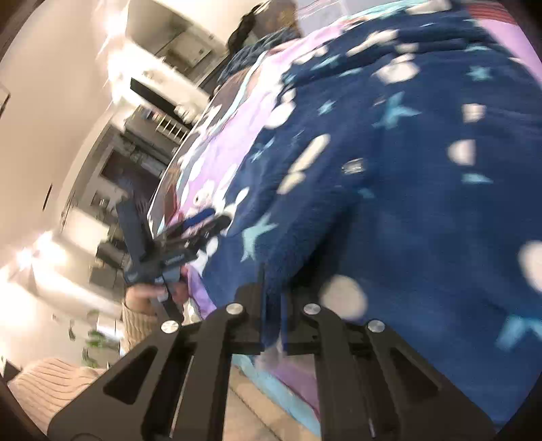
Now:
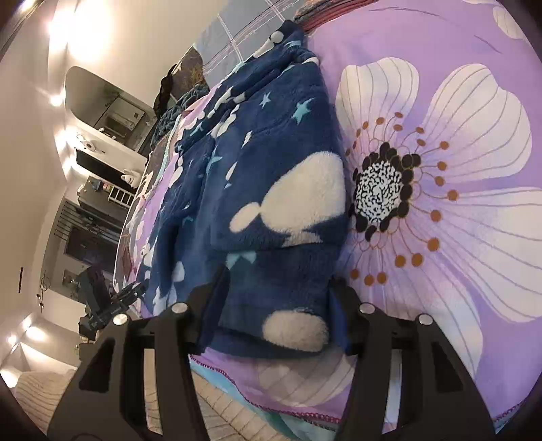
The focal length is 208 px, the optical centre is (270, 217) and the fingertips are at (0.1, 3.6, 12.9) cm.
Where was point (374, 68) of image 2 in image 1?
out of view
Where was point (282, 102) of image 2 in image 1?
[508, 90]
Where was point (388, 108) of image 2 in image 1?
out of view
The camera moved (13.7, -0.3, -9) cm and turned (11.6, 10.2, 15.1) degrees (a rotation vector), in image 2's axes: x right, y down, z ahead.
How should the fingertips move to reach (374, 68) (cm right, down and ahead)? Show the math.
Match in image 1: out of view, so can't triangulate
Estimated depth: about 12.9 cm
Right of the camera: about 9.0 cm
Down from the camera: about -12.9 cm
Offset = (right, down, depth) - fingertips = (9.0, -12.9, 12.9) - (0.1, 3.6, 12.9) = (8.9, -16.5, 0.0) cm
Would closing now pinch that exact spot? no
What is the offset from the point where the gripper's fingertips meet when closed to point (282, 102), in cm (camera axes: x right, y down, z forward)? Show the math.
Match in image 1: (508, 90)
Lens distortion: too large to triangulate
Estimated depth: about 20.4 cm
Right of the camera: about 1.3 cm
Down from the camera: about -12.6 cm
Offset = (right, down, depth) - fingertips = (1.3, -12.6, 20.4) - (0.1, 3.6, 12.9) = (1.2, -16.2, 7.5) cm
Would closing now pinch that exact spot? no
